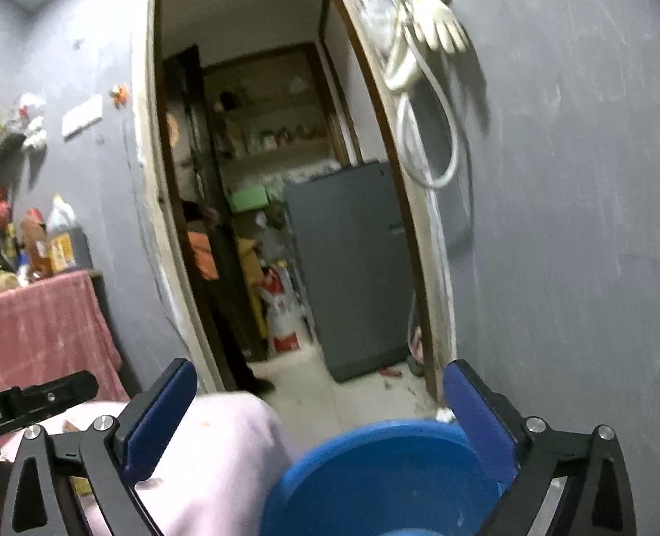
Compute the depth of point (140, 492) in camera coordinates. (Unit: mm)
It's roughly 168 mm from the lens.
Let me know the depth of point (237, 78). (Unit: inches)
Estimated at 71.1 in.
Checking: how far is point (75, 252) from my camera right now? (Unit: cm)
About 59.2 cm.
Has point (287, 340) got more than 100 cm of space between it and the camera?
yes
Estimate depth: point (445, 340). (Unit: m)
Maybe 0.830 m.
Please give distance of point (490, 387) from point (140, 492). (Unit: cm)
Just about 92.7 cm.
